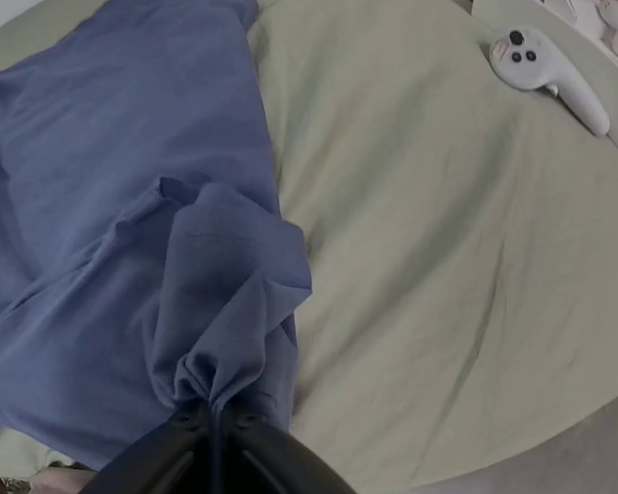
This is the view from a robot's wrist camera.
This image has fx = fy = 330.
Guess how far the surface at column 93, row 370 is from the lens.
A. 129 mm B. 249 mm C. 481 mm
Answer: A.
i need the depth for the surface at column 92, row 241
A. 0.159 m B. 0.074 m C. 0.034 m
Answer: A.
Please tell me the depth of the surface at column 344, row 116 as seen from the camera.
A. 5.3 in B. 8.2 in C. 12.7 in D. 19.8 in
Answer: B.
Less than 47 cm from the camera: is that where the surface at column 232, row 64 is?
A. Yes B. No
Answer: A.
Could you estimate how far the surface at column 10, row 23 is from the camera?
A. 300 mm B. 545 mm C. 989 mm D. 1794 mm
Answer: B.
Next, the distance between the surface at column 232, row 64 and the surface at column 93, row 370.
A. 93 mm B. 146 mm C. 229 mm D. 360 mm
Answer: C.
